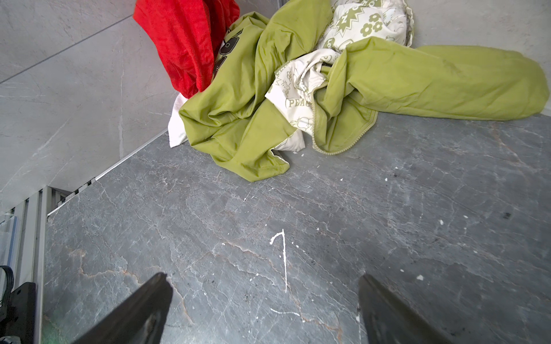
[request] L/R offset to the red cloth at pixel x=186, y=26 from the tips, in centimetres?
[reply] left: 11.1 cm
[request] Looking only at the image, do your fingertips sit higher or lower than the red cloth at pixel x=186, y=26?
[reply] lower
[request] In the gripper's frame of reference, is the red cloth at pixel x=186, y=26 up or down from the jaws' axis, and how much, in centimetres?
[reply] up: 13.8 cm
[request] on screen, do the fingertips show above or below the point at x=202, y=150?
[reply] below
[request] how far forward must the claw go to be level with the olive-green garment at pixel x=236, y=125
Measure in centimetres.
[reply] 28.8 cm
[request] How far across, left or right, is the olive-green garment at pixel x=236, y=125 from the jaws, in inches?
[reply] left: 1.9 in
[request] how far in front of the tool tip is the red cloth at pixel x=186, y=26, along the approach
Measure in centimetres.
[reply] 28.6 cm
